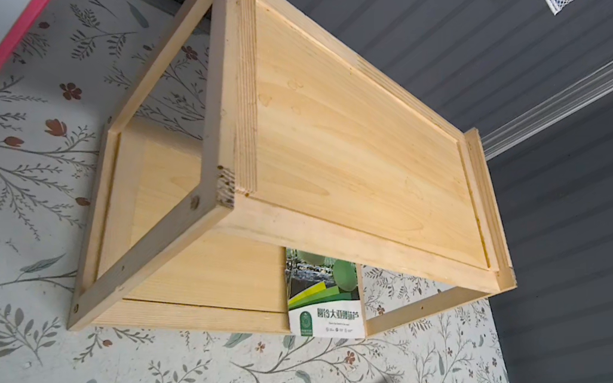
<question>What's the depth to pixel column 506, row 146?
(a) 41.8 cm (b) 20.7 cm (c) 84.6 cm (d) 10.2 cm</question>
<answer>(c)</answer>
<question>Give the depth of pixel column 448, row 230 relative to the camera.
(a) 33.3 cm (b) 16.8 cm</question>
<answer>(a)</answer>
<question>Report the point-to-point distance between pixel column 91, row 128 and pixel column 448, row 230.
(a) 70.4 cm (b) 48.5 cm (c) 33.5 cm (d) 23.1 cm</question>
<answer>(c)</answer>
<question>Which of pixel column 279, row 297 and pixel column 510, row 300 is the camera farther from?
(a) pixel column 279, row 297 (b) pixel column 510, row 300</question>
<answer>(b)</answer>
